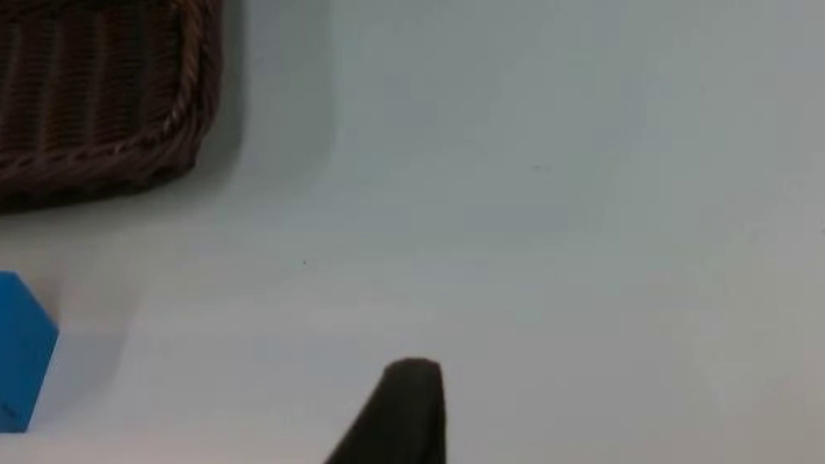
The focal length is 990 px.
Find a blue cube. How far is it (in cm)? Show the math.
Pixel: (10, 335)
Opposite edges: (11, 274), (11, 432)
Size in pixels = 432 - 274 = 158 px
Actual size ≈ 6.6 cm
Depth = focal length × actual size / size in pixels = 990 × 6.6 / 158 = 41.4 cm
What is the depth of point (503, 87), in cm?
52.9
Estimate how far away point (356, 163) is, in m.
0.500
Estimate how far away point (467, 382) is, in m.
0.420
